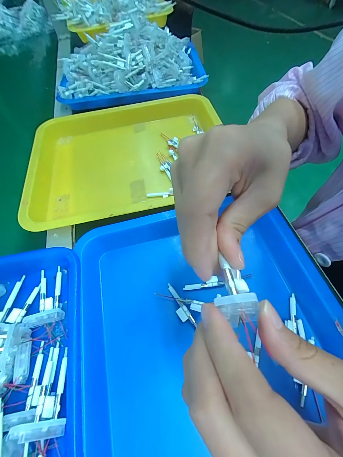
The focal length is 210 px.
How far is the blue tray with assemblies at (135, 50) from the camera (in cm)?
46.8
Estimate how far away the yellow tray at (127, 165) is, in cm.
36.4
